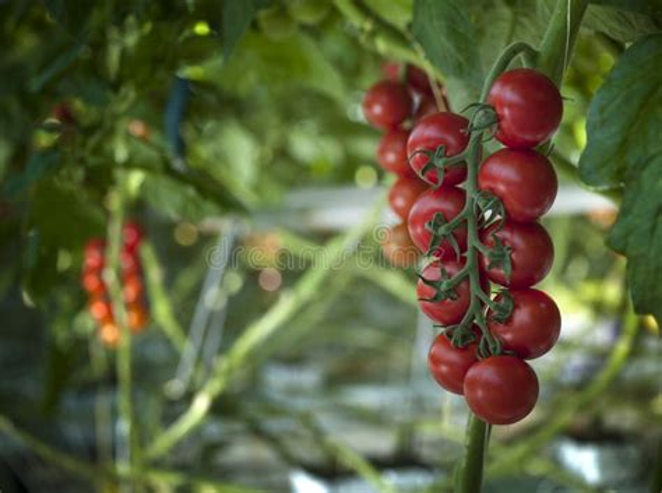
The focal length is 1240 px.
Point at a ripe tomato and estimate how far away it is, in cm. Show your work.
Pixel: (525, 108)
Edges: (518, 69), (532, 145)
Apparent span = √((532 - 518)² + (145 - 69)²) = 77 px
Physical span ≈ 3.4 cm
Distance = focal length × physical span / apparent span = 1240 × 3.4 / 77 = 54.8 cm
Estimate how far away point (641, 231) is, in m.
0.589
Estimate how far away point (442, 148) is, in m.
0.549
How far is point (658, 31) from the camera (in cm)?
60.7
